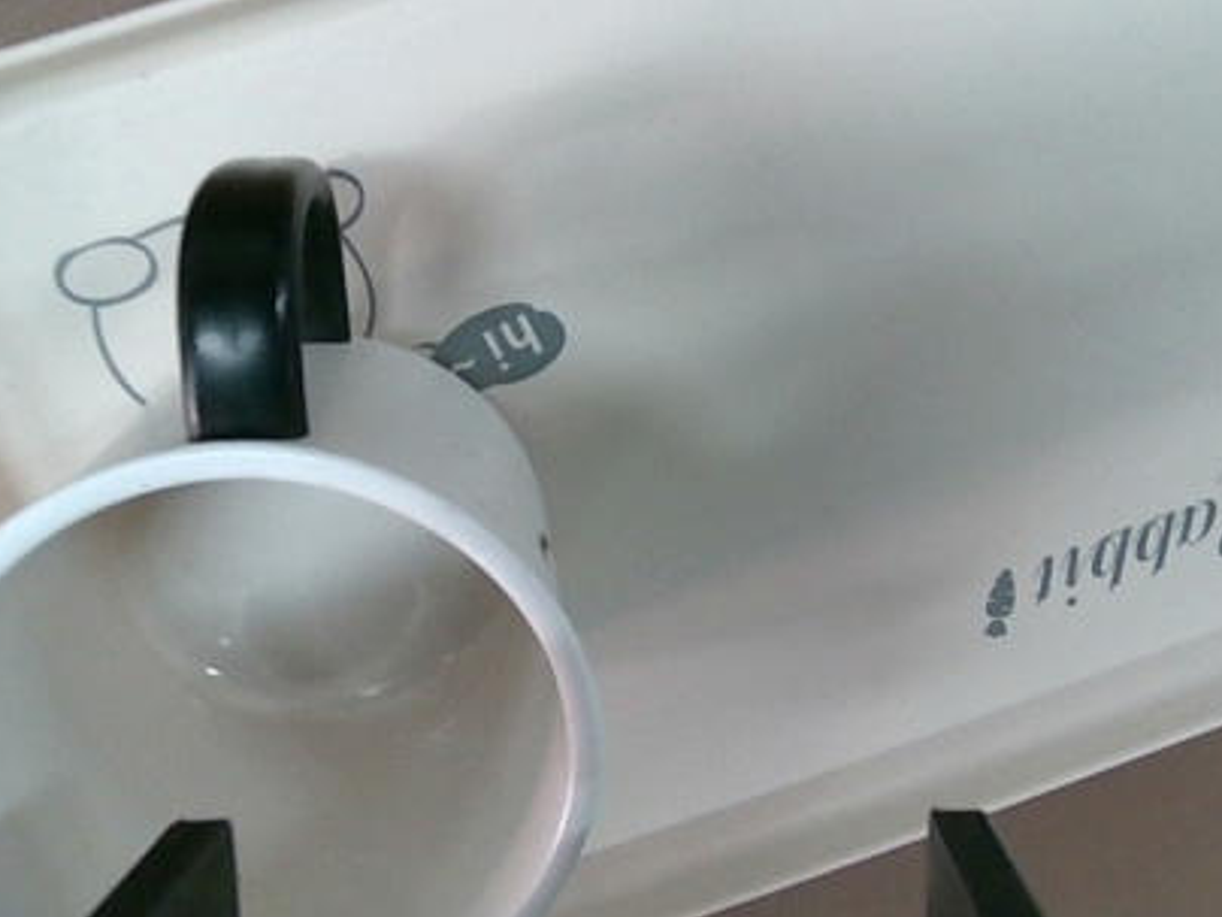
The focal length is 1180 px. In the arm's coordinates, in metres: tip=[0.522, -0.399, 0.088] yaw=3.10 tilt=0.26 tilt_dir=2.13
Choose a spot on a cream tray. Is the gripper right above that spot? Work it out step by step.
Cream tray: at (957, 264)
Where the gripper would land: (585, 814)
Error right in the image ≈ 0.089 m
Error up in the image ≈ 0.060 m
Image right, in the arm's axes = (cos(yaw), sin(yaw)) = (cos(3.10), sin(3.10)) = (-0.999, 0.042)
Image up, in the arm's axes = (-sin(yaw), cos(yaw)) = (-0.042, -0.999)
Move = error right × image right + error up × image up = 0.089 × (-0.999, 0.042) + 0.060 × (-0.042, -0.999) = (-0.091, -0.056) m
New position = tip + move = (0.522, -0.399) + (-0.091, -0.056) = (0.431, -0.455) m
Distance to move = √((-0.091)² + (-0.056)²) = 0.107 m
Lined up (within 0.02 m)? 0.107 ≥ 0.02, so no
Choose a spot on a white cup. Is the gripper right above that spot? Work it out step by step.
White cup: at (246, 685)
Where the gripper would land: (585, 814)
Error right in the image ≈ -0.064 m
Error up in the image ≈ -0.020 m, after correcting for the viewing angle (in raw pixels, the point is above the landing spot)
Image right, in the arm's axes = (cos(yaw), sin(yaw)) = (cos(3.10), sin(3.10)) = (-0.999, 0.042)
Image up, in the arm's axes = (-sin(yaw), cos(yaw)) = (-0.042, -0.999)
Move = error right × image right + error up × image up = -0.064 × (-0.999, 0.042) + (-0.020) × (-0.042, -0.999) = (0.065, 0.017) m
New position = tip + move = (0.522, -0.399) + (0.065, 0.017) = (0.587, -0.382) m
Distance to move = √(0.065² + 0.017²) = 0.067 m
Lined up (within 0.02 m)? 0.067 ≥ 0.02, so no
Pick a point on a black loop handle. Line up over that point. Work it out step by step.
Black loop handle: at (264, 295)
Where the gripper would land: (585, 814)
Error right in the image ≈ -0.039 m
Error up in the image ≈ 0.075 m
Image right, in the arm's axes = (cos(yaw), sin(yaw)) = (cos(3.10), sin(3.10)) = (-0.999, 0.042)
Image up, in the arm's axes = (-sin(yaw), cos(yaw)) = (-0.042, -0.999)
Move = error right × image right + error up × image up = -0.039 × (-0.999, 0.042) + 0.075 × (-0.042, -0.999) = (0.036, -0.077) m
New position = tip + move = (0.522, -0.399) + (0.036, -0.077) = (0.558, -0.476) m
Distance to move = √(0.036² + (-0.077)²) = 0.085 m
Lined up before the move (within 0.02 m)? 0.085 ≥ 0.02, so no
